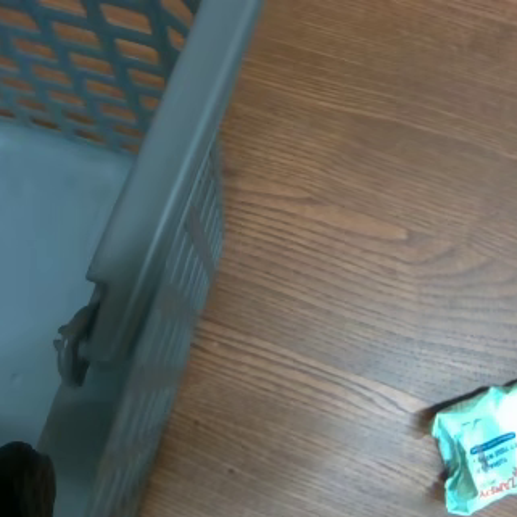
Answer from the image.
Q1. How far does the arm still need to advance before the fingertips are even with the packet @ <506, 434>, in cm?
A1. The packet @ <506, 434> is 21.4 centimeters ahead.

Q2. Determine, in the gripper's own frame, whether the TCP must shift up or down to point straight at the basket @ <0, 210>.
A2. It's down in the gripper's frame.

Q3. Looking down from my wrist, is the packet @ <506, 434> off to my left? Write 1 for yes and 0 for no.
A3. 0

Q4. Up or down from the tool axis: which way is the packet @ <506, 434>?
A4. Go down.

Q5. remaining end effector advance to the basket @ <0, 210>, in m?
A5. Approximately 0.312 meters.

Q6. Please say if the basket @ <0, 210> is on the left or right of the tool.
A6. Left, no doubt.

